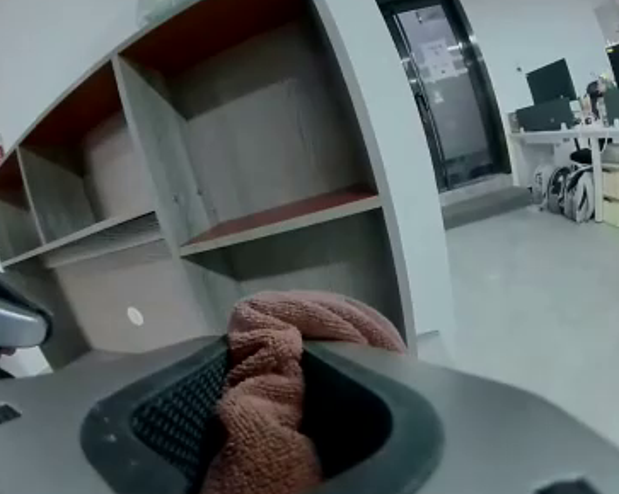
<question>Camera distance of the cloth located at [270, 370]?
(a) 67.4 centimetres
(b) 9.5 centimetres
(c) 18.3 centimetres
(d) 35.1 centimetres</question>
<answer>b</answer>
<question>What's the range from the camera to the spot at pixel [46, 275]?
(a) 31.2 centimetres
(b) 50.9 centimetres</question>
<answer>b</answer>
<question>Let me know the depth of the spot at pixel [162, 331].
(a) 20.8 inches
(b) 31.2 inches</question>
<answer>a</answer>
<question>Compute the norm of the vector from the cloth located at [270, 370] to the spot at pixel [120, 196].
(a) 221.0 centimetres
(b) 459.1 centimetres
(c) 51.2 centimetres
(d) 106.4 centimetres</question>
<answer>c</answer>
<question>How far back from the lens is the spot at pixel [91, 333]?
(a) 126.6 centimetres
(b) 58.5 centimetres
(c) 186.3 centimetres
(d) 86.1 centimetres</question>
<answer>b</answer>
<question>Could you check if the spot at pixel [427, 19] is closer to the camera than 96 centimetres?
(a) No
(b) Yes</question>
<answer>a</answer>
